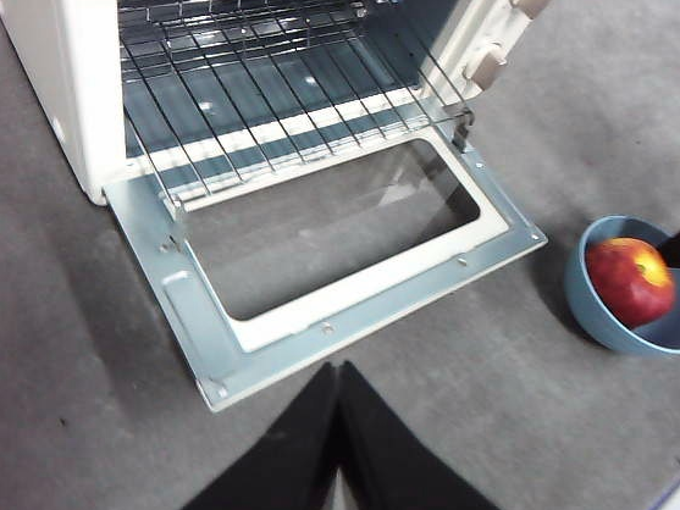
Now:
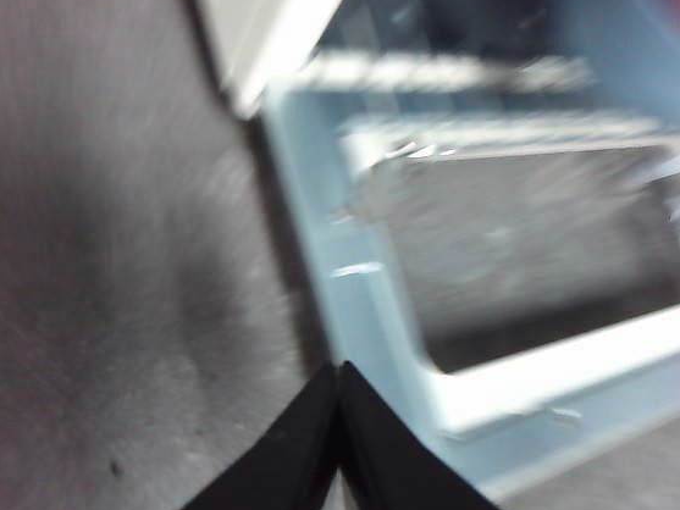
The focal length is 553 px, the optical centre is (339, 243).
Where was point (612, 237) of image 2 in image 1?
[395, 212]
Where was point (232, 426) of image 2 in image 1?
[131, 386]
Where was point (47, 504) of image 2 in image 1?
[27, 446]
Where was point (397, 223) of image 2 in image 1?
[227, 244]
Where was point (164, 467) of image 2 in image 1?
[92, 416]
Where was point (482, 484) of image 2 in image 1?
[273, 376]
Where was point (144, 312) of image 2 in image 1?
[65, 336]
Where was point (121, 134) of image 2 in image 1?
[32, 239]
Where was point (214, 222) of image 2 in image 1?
[100, 275]
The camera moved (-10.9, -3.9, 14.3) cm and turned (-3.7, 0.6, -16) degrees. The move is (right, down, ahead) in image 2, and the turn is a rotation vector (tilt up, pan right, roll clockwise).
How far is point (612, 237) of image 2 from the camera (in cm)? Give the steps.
Match in image 1: (395, 212)
Lens distortion: small
With the camera's turn undone = (395, 212) rotated by (3.7, -0.6, 16) degrees = (401, 192)
Shift in x = 401 − 612 = -211 px
Pixels from centre = 401 − 339 = 62 px
Depth = (focal length × move right − pixels from centre × move ahead) ÷ shift = (553 × (-10.9) − 62 × 14.3) ÷ (-211) = (-6027.7 − 886.6) ÷ (-211) = -6914.3 ÷ (-211) = 32.8 cm
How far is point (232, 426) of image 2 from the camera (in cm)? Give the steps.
Match in image 1: (131, 386)
Lens distortion: small
With the camera's turn undone = (131, 386) rotated by (3.7, -0.6, 16) degrees = (100, 287)
Shift in y = 287 − 426 = -139 px
Pixels from centre = 287 − 243 = 44 px
Depth = (focal length × move down − pixels from centre × move ahead) ÷ shift = (553 × (-3.9) − 44 × 14.3) ÷ (-139) = (-2156.7 − 629.2) ÷ (-139) = -2785.9 ÷ (-139) = 20.0 cm
